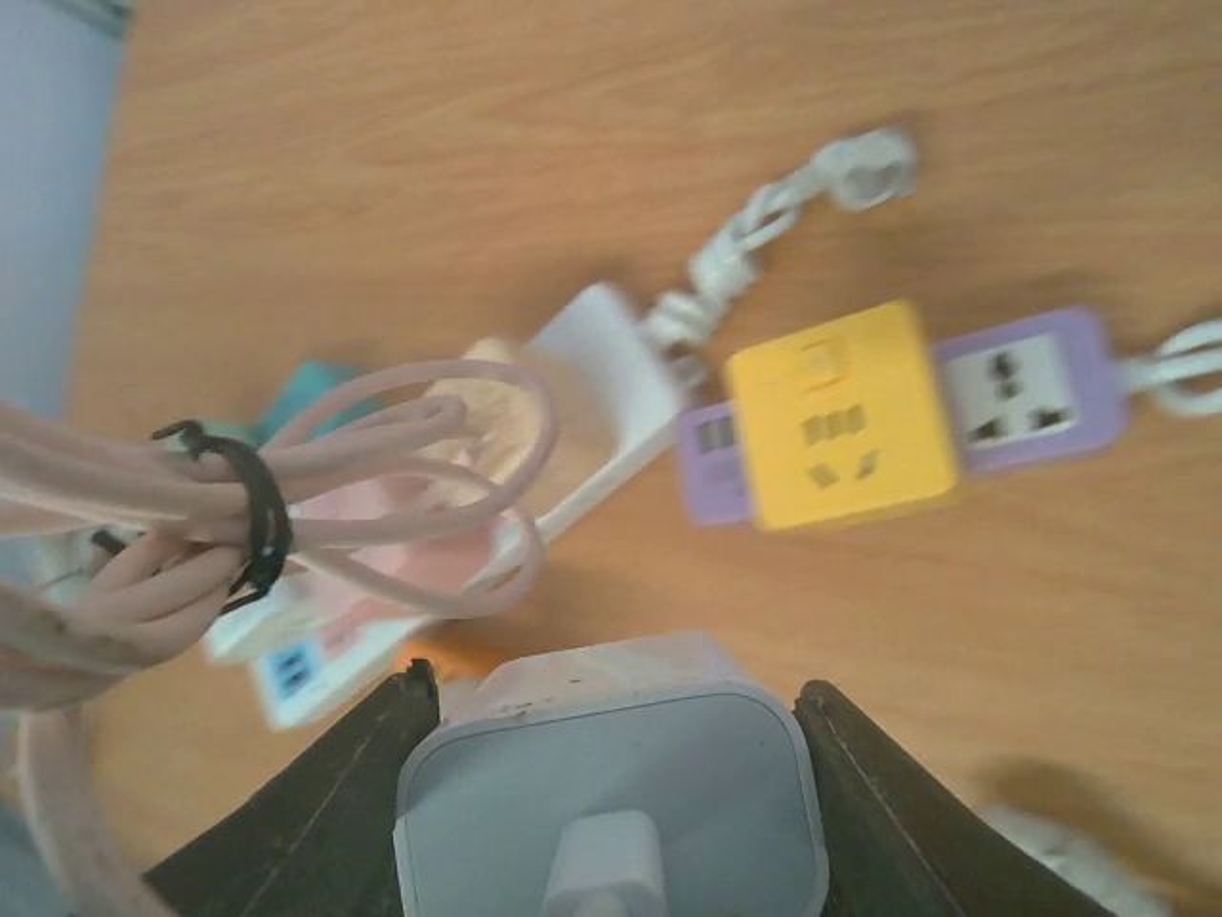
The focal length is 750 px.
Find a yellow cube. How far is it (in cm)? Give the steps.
Pixel: (842, 425)
Opposite edges: (743, 447), (941, 396)
Apparent size = sqrt((941 - 743)^2 + (447 - 396)^2) = 204 px
Physical size: about 5.9 cm
Depth = focal length * physical size / apparent size = 750 * 5.9 / 204 = 21.7 cm
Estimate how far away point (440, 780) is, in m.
0.080
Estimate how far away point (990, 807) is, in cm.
27.0
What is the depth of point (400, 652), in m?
0.379
